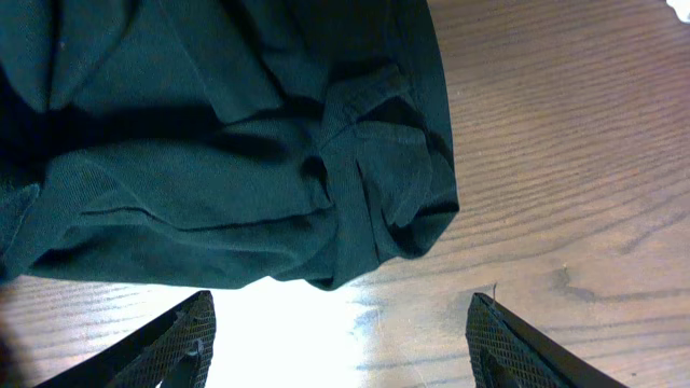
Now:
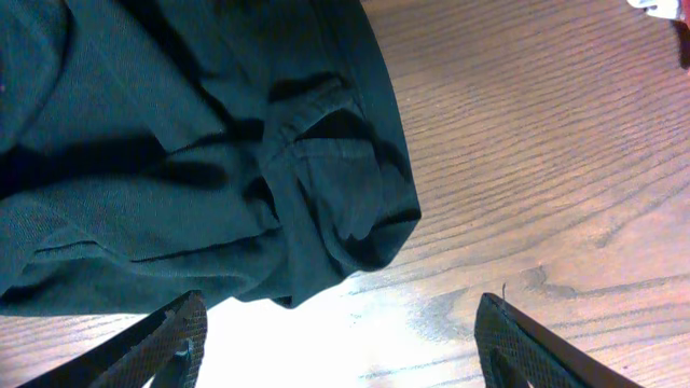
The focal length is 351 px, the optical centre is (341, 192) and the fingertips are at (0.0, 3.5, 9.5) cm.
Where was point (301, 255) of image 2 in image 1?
[350, 236]
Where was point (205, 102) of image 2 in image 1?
[266, 77]
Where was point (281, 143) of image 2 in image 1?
[344, 123]
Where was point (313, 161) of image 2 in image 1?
[371, 143]
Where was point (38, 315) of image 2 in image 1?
[70, 279]
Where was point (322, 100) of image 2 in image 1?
[383, 84]
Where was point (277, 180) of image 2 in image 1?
[336, 159]
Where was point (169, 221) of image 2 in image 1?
[223, 192]
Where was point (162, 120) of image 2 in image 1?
[221, 90]
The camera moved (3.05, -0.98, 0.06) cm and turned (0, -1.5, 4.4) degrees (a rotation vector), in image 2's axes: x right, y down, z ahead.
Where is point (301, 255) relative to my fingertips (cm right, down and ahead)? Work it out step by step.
Match in image 1: (350, 236)
Lens distortion: small
Corrected for the turn = (350, 236) rotated by (0, 1.5, -4.4) degrees = (363, 235)
Shift in x = 363 - 301 = 62 px
Pixels from centre = 363 - 341 = 22 px
Depth = (focal length × move right - pixels from centre × move ahead) / shift = (351 × 3.05 - 22 × 0.06) / 62 = (1070.55 - 1.32) / 62 = 1069.23 / 62 = 17.2 cm
Right of the camera = (x - centre x) × depth / focal length = (301 - 341) × 17.2 / 351 = -2.0 cm
Down from the camera = (y - centre y) × depth / focal length = (255 - 192) × 17.2 / 351 = 3.1 cm
From the fingertips = (right, down, depth) - fingertips = (-2.0, 3.1, 17.2) - (0.0, 3.5, 9.5) = (-2.0, -0.4, 7.7) cm
Between the fingers? no
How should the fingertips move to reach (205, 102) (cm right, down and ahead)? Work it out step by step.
Match in image 1: (266, 77)
Lens distortion: small
Corrected for the turn = (266, 77) rotated by (0, 1.5, -4.4) degrees = (267, 83)
Shift in x = 267 - 205 = 62 px
Pixels from centre = 267 - 341 = -74 px
Depth = (focal length × move right - pixels from centre × move ahead) / shift = (351 × 3.05 - (-74) × 0.06) / 62 = (1070.55 - (-4.44)) / 62 = 1074.99 / 62 = 17.3 cm
Right of the camera = (x - centre x) × depth / focal length = (205 - 341) × 17.3 / 351 = -6.7 cm
Down from the camera = (y - centre y) × depth / focal length = (102 - 192) × 17.3 / 351 = -4.4 cm
From the fingertips = (right, down, depth) - fingertips = (-6.7, -4.4, 17.3) - (0.0, 3.5, 9.5) = (-6.7, -7.9, 7.8) cm
Between the fingers? no
